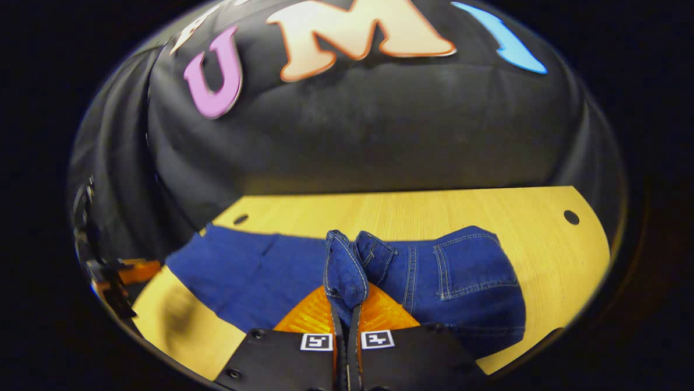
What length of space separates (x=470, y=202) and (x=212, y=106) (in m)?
0.73

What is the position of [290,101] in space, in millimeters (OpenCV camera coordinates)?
(-124, -238, 353)

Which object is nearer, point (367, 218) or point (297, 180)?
point (367, 218)

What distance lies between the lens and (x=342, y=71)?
0.970 feet

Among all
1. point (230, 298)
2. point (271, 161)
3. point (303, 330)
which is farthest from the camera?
point (271, 161)

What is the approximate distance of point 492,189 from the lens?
37.3 cm

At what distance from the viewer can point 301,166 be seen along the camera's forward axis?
45.3 cm

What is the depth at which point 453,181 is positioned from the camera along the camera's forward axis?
381 millimetres

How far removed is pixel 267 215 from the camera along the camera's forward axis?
47.1 cm

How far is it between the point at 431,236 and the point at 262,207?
1.502 ft

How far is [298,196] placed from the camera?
1.743ft

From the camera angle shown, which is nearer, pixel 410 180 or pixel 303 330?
pixel 303 330

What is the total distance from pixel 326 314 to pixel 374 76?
402 millimetres

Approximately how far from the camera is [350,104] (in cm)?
33.8

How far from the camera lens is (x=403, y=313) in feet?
0.27

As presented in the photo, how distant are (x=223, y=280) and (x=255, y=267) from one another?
0.259 ft

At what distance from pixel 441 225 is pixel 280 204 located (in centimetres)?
41.8

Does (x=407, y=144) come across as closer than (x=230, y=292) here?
No

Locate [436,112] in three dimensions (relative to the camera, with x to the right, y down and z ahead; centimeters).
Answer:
(17.8, -18.6, 30.5)

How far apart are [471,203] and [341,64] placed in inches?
16.96

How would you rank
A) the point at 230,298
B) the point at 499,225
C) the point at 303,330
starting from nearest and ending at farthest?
the point at 303,330, the point at 230,298, the point at 499,225

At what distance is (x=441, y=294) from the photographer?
17.1 centimetres

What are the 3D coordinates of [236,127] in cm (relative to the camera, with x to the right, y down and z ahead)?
(-30.0, -21.2, 41.1)
